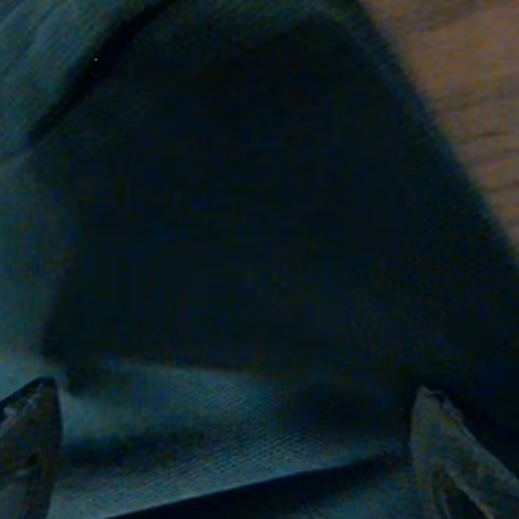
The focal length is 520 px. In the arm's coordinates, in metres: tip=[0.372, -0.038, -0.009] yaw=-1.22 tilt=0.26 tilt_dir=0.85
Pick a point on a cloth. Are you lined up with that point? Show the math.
Cloth: pixel (153, 213)
Where the gripper would land: (244, 407)
Gap right in the picture ≈ -0.017 m
Gap up in the picture ≈ 0.038 m
Picture right, in the arm's axes = (cos(yaw), sin(yaw)) = (cos(-1.22), sin(-1.22)) = (0.344, -0.939)
Picture up, in the arm's axes = (-sin(yaw), cos(yaw)) = (0.939, 0.344)
Move = gap right * picture right + gap up * picture up = -0.017 * (0.344, -0.939) + 0.038 * (0.939, 0.344) = (0.030, 0.029) m
Target = tip + move = (0.372, -0.038) + (0.030, 0.029) = (0.402, -0.009) m
Distance to move = sqrt(0.030^2 + 0.029^2) = 0.042 m
Lined up (within 0.02 m)? 0.042 >= 0.02, so no
